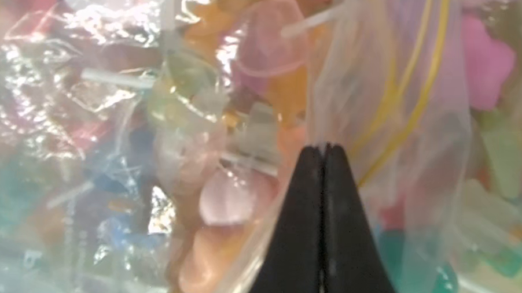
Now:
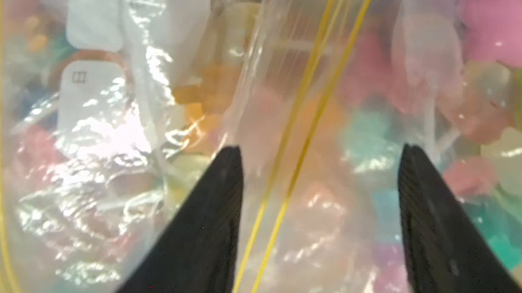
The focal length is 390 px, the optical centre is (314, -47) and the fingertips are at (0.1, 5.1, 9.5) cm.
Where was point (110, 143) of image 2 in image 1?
[118, 7]
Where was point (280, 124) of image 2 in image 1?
[296, 40]
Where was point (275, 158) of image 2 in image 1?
[279, 76]
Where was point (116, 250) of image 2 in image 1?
[92, 125]
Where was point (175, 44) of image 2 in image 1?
out of view
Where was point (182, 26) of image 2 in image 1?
out of view
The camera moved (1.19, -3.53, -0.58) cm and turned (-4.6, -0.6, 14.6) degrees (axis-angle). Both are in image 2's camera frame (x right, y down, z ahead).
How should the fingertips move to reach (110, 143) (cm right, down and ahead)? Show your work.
Same point in image 1: (118, 7)
Lens distortion: small
With the camera's turn undone = (118, 7) rotated by (4.6, 0.6, -14.6) degrees = (141, 22)
Shift in y = 22 - 143 = -121 px
Pixels from centre = 22 - (-47) = 69 px
Depth = (focal length * move down - pixels from centre * move ahead) / shift = (390 * (-3.53) - 69 * (-0.58)) / (-121) = (-1376.7 - (-40.02)) / (-121) = -1336.68 / (-121) = 11.0 cm
Right of the camera: about -5.7 cm
Down from the camera: about 5.1 cm
Offset = (right, down, depth) - fingertips = (-5.7, 5.1, 11.0) - (0.1, 5.1, 9.5) = (-5.8, 0.0, 1.5) cm
Is that point where the fingertips would close? no
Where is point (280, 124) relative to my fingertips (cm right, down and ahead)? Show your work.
Same point in image 1: (296, 40)
Lens distortion: small
With the camera's turn undone = (296, 40) rotated by (4.6, 0.6, -14.6) degrees = (319, 9)
Shift in y = 9 - 124 = -115 px
Pixels from centre = 9 - (-47) = 56 px
Depth = (focal length * move down - pixels from centre * move ahead) / shift = (390 * (-3.53) - 56 * (-0.58)) / (-115) = (-1376.7 - (-32.48)) / (-115) = -1344.22 / (-115) = 11.7 cm
Right of the camera: about -1.0 cm
Down from the camera: about 4.8 cm
Offset = (right, down, depth) - fingertips = (-1.0, 4.8, 11.7) - (0.1, 5.1, 9.5) = (-1.1, -0.3, 2.2) cm
Is that point where the fingertips would close? no
